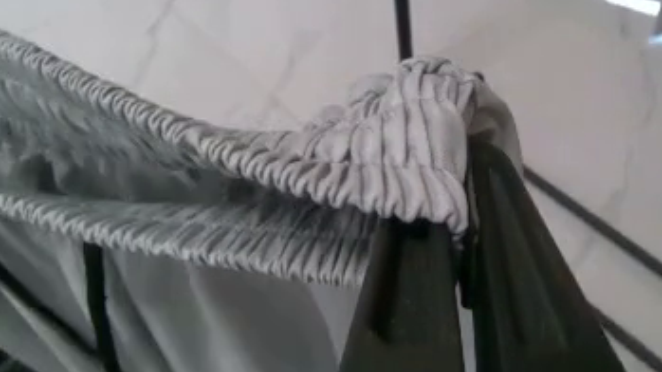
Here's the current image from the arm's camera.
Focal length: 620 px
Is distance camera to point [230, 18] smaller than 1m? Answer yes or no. No.
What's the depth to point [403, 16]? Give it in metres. Roughly 1.00m.
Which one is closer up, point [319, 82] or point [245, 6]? Point [319, 82].
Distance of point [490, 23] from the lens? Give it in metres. Roughly 1.39m.
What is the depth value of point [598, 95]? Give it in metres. Roughly 1.21m.
